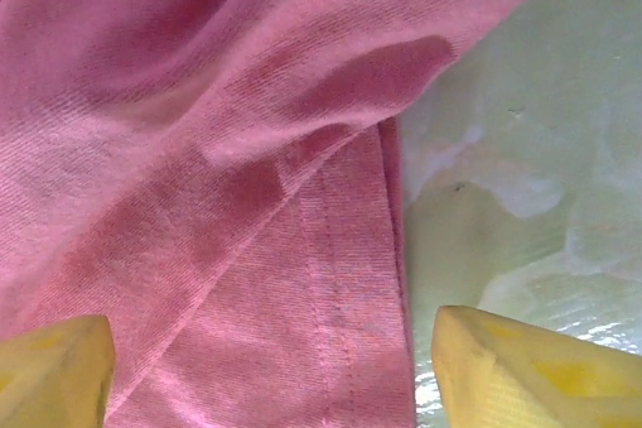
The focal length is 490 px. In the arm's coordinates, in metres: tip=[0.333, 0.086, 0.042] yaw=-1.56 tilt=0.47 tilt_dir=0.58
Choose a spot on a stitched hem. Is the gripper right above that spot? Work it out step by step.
Stitched hem: at (348, 318)
Spot straight below the gripper: (303, 284)
Offset right in the image ≈ 0.011 m
Offset up in the image ≈ -0.007 m
Image right, in the arm's axes = (cos(yaw), sin(yaw)) = (cos(-1.56), sin(-1.56)) = (0.011, -1.000)
Image up, in the arm's axes = (-sin(yaw), cos(yaw)) = (1.000, 0.011)
Move = offset right * image right + offset up * image up = 0.011 * (0.011, -1.000) + (-0.007) * (1.000, 0.011) = (-0.007, -0.011) m
New position = tip + move = (0.333, 0.086) + (-0.007, -0.011) = (0.326, 0.075) m
Length of the move = sqrt((-0.007)^2 + (-0.011)^2) = 0.013 m
Lined up (within 0.02 m)? 0.013 < 0.02, so yes
